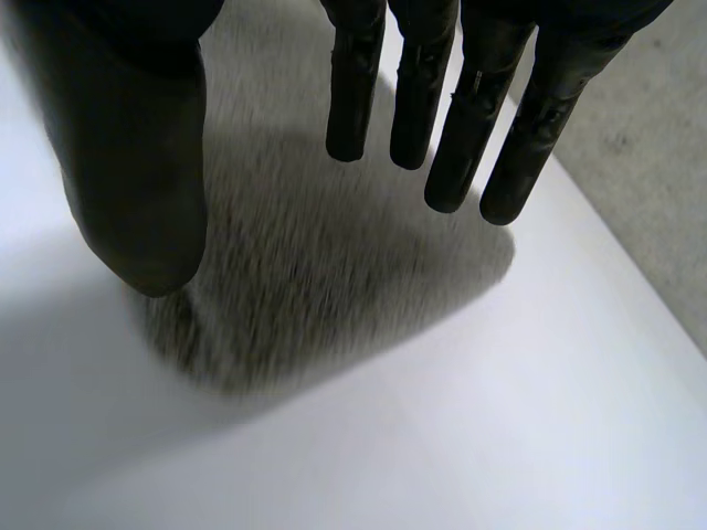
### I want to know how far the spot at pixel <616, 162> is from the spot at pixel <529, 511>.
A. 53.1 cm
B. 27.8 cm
A

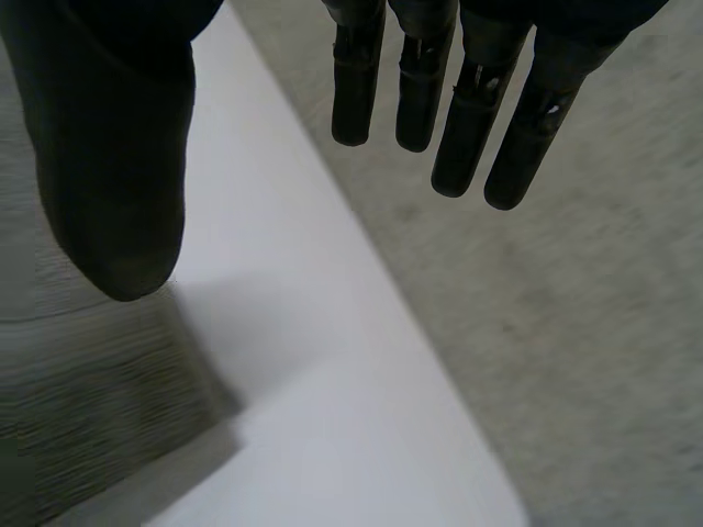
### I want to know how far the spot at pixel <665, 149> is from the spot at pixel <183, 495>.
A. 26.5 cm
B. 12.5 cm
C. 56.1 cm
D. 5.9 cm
C

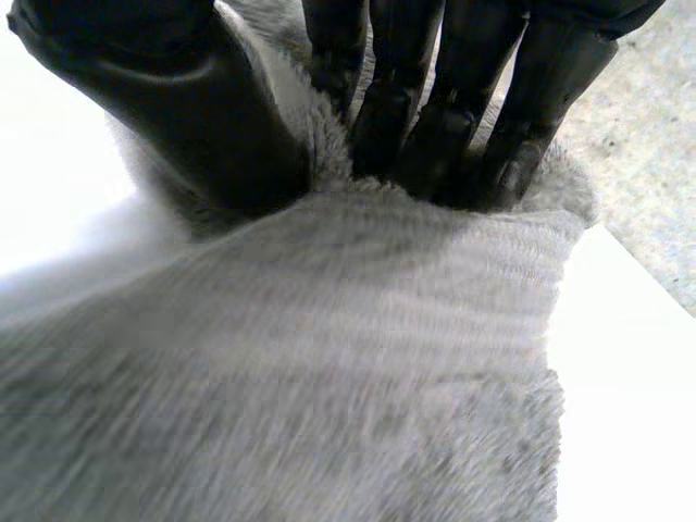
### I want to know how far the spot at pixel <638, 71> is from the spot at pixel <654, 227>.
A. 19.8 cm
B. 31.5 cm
A

